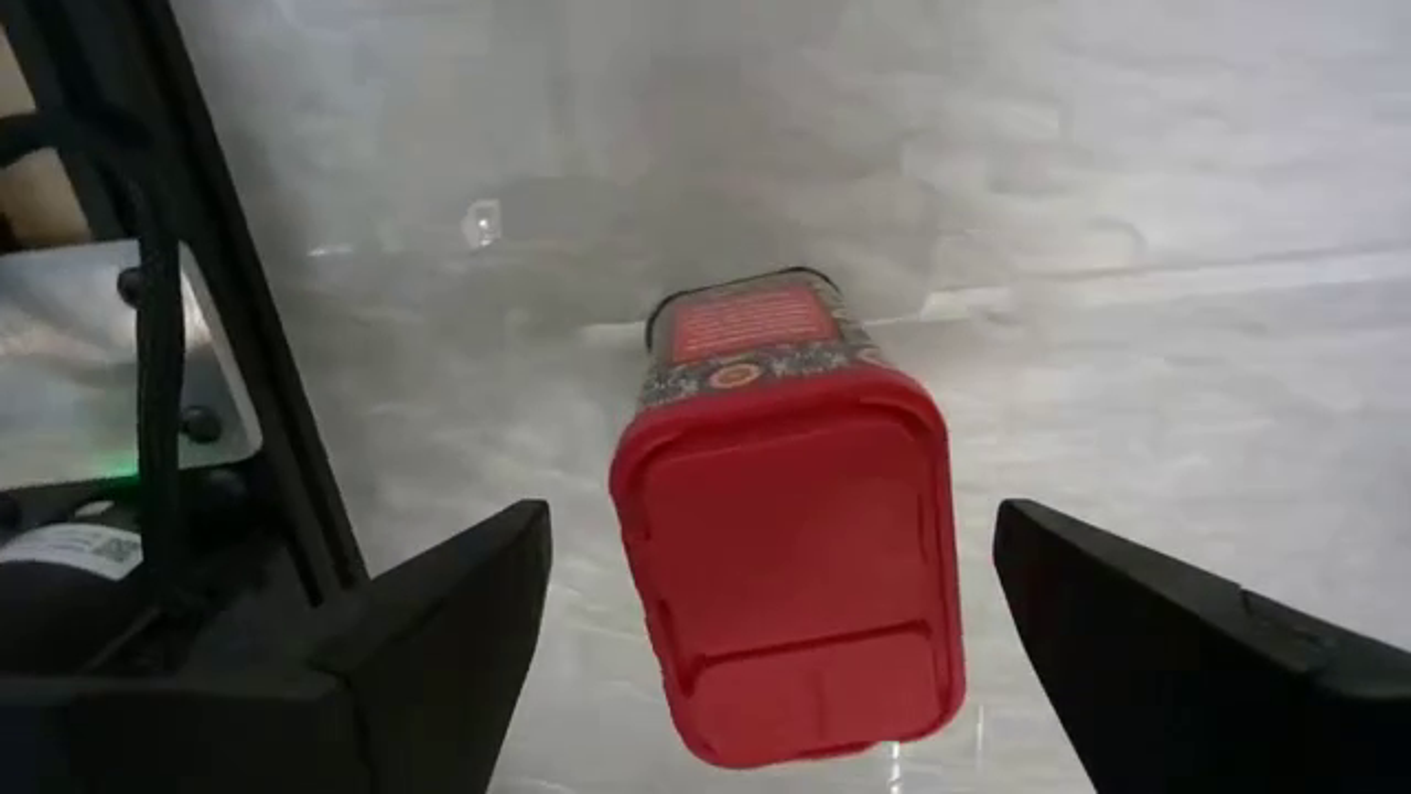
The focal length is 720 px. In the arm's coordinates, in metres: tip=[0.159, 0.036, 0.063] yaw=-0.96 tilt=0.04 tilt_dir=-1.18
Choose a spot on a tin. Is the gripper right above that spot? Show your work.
Tin: at (788, 537)
Going straight down, the gripper lands at: (777, 528)
Offset right in the picture ≈ 0.001 m
Offset up in the picture ≈ 0.000 m
Picture right, in the arm's axes = (cos(yaw), sin(yaw)) = (cos(-0.96), sin(-0.96)) = (0.574, -0.819)
Picture up, in the arm's axes = (-sin(yaw), cos(yaw)) = (0.819, 0.574)
Move = offset right × picture right + offset up × picture up = 0.001 × (0.574, -0.819) + 0.000 × (0.819, 0.574) = (0.001, -0.001) m
Target = tip + move = (0.159, 0.036) + (0.001, -0.001) = (0.160, 0.035) m
Length of the move = √(0.001² + (-0.001)²) = 0.001 m
Lined up (within 0.02 m)? 0.001 < 0.02, so yes
